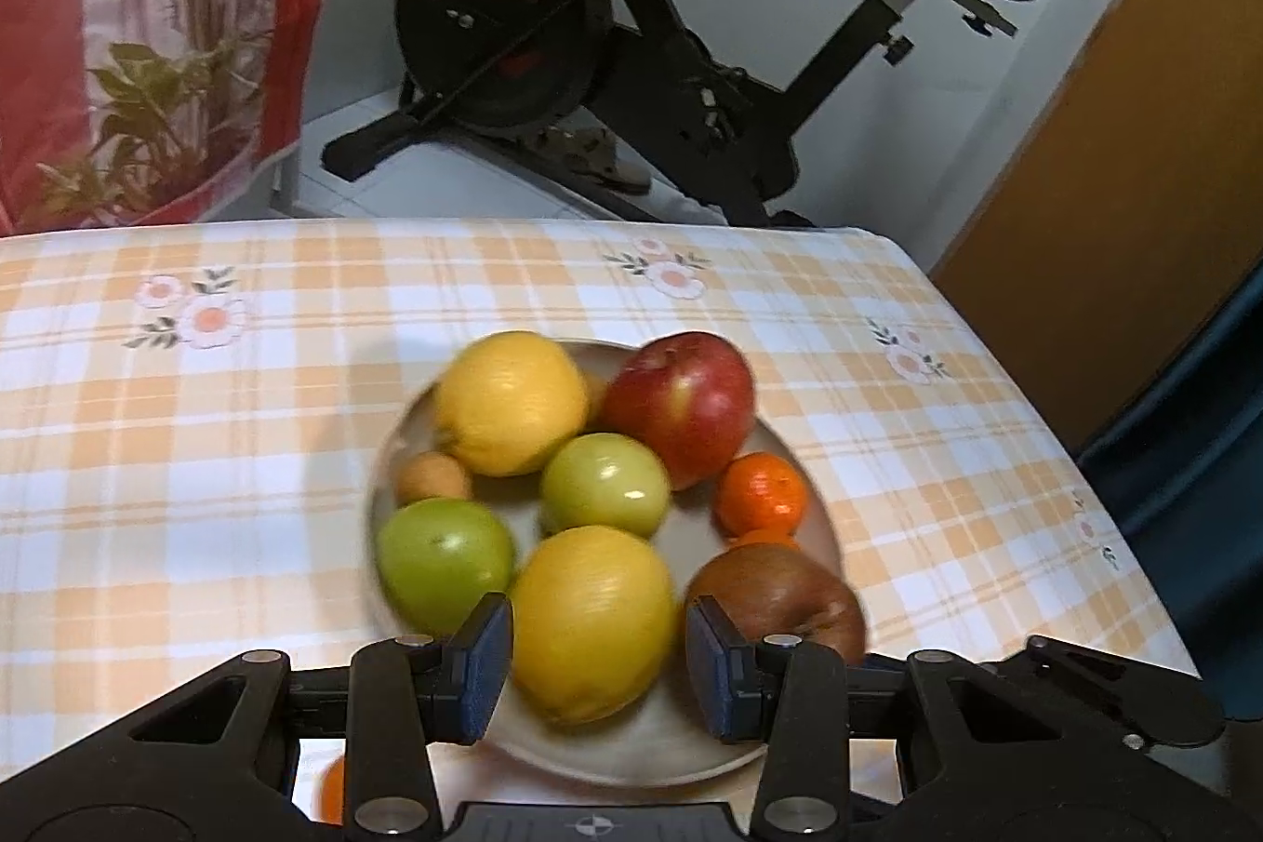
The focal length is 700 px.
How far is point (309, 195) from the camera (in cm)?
111.3
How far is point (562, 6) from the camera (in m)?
1.005
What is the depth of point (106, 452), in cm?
23.7
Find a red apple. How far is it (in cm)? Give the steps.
Position in the image: (684, 393)
Endpoints: (633, 355), (740, 449)
Apparent span = √((740 - 633)² + (449 - 355)²) = 142 px
Actual span ≈ 5.8 cm
Distance = focal length × actual span / apparent span = 700 × 5.8 / 142 = 28.6 cm
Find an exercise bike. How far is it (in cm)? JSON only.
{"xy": [509, 32], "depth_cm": 107.9}
